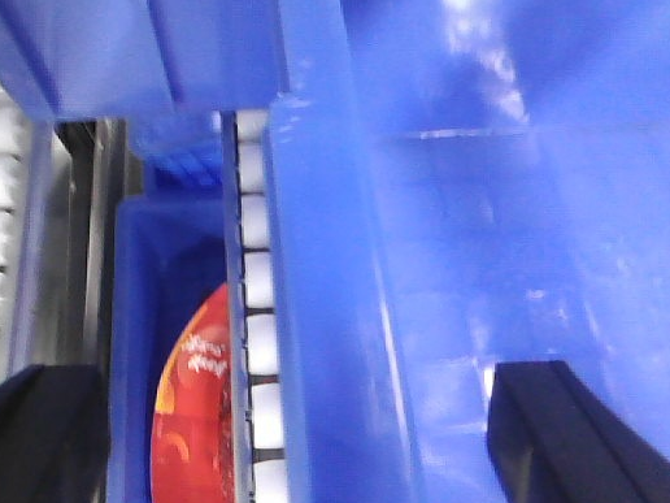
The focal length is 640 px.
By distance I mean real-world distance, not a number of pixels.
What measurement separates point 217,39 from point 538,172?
0.182 metres

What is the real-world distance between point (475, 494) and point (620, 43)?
8.18 inches

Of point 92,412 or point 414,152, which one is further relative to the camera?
point 414,152

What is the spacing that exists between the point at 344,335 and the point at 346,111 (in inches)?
2.31

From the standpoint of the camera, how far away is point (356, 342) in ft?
0.455

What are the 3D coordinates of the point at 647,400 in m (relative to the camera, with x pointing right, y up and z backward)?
(0.139, -0.066, -0.304)

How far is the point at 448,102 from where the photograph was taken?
0.321 meters

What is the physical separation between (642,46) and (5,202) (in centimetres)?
35.8

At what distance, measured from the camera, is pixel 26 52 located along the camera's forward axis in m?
0.330

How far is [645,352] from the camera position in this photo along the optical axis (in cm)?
31.3

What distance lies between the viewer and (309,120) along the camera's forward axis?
0.528ft

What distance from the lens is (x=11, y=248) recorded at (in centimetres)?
37.9

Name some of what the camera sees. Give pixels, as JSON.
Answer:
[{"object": "red printed packet", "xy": [195, 443]}]

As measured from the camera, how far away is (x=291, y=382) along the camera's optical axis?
5.49 inches

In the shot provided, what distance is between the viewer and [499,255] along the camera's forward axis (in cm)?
31.9

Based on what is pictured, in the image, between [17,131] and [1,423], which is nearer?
[1,423]

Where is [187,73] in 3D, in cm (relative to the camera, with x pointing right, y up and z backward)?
(-8.4, 10.1, -35.6)
